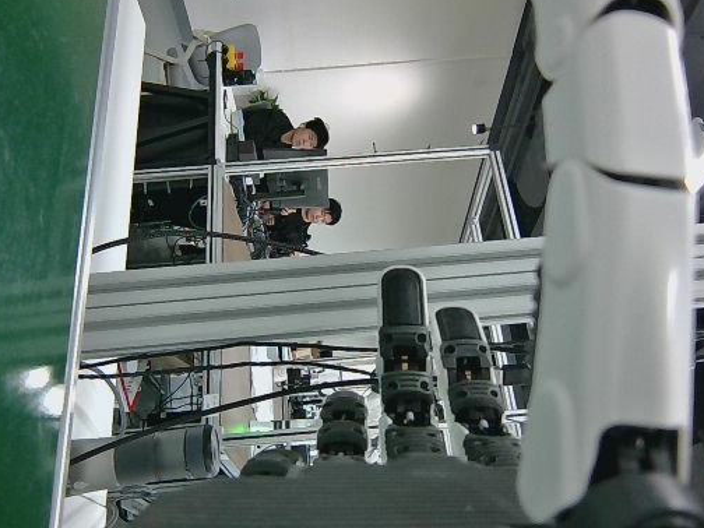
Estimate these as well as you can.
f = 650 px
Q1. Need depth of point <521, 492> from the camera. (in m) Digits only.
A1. 0.109

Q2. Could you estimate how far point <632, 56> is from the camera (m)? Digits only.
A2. 0.113

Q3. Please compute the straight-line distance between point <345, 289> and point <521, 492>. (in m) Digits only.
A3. 0.375

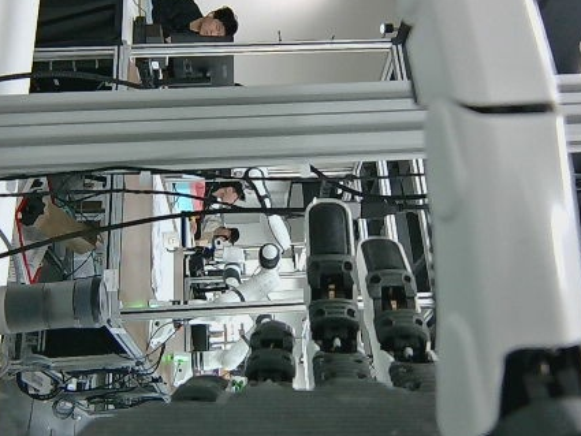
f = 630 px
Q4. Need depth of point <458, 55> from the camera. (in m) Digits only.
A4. 0.192

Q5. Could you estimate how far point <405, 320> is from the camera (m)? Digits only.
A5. 0.255

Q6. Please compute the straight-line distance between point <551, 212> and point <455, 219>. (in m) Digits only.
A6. 0.026

